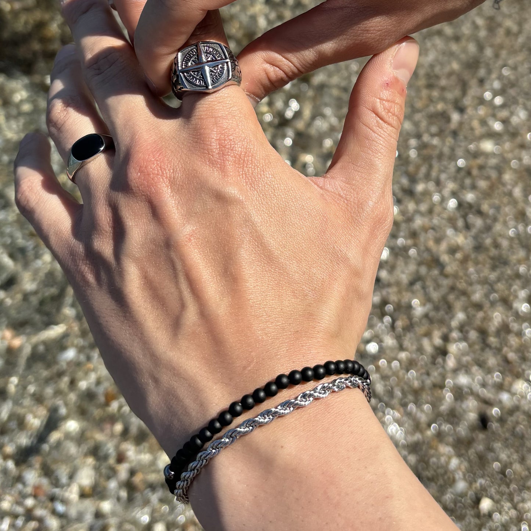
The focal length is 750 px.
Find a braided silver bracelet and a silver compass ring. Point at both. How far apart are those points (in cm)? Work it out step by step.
Braided silver bracelet: at (265, 420), depth ~ 19.9 cm
Silver compass ring: at (204, 68), depth ~ 22.5 cm
Offset in the image plane ~ 10.2 cm
Depth offset = 22.5 - 19.9 = 2.6 cm
Distance = sqrt(offset in the image plane**2 + depth offset**2) = sqrt(10.2**2 + 2.6**2) = 10.5 cm
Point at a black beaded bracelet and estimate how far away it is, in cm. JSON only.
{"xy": [250, 404], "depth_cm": 20.1}
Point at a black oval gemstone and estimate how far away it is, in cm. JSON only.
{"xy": [88, 146], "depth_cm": 23.9}
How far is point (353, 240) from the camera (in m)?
0.231
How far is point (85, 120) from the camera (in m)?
0.249
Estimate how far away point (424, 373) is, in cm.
31.4
